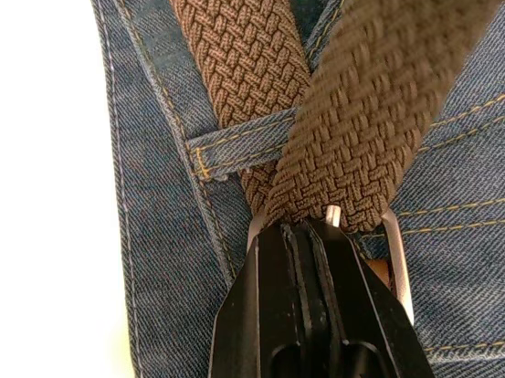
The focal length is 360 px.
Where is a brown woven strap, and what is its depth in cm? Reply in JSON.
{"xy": [241, 35], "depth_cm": 11.0}
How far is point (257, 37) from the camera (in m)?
0.109
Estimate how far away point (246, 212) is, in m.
0.110
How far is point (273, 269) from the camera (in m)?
0.068
